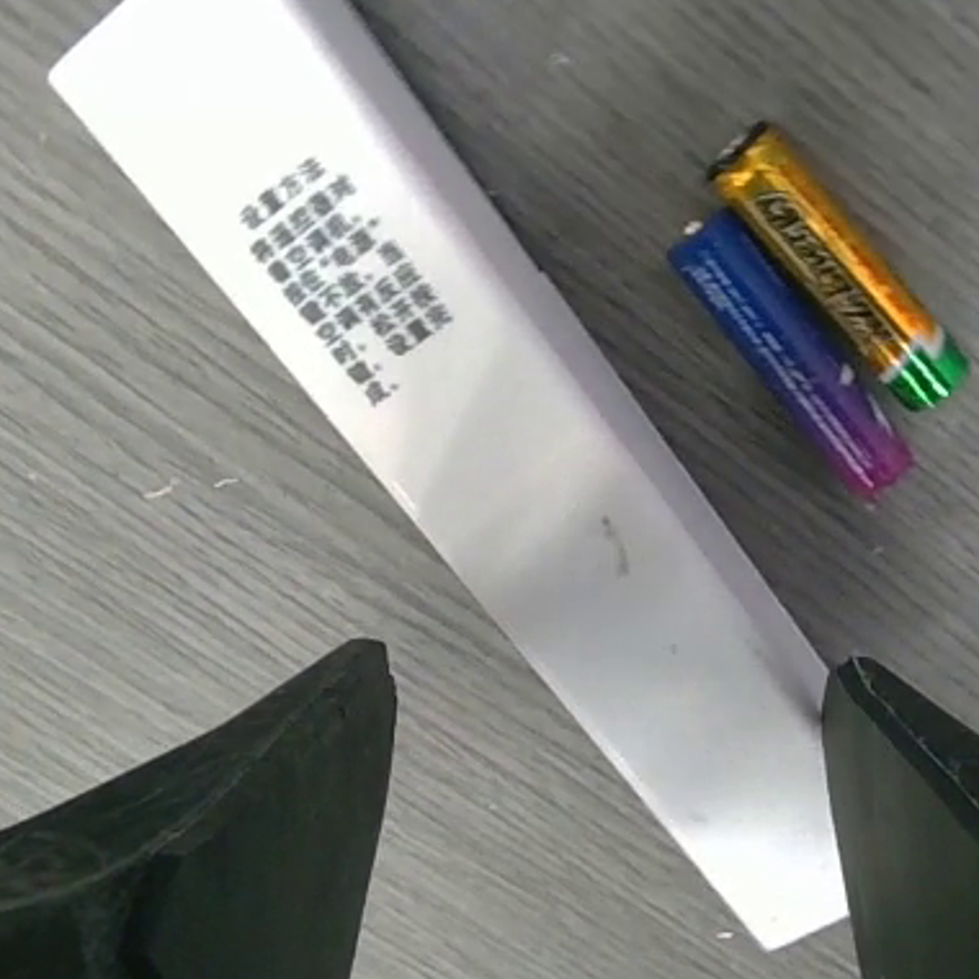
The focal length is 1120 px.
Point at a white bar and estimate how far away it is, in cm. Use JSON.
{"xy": [483, 413], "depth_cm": 13.4}
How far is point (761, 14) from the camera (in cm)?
13.8
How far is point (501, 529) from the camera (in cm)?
14.1
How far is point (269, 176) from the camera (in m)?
0.12
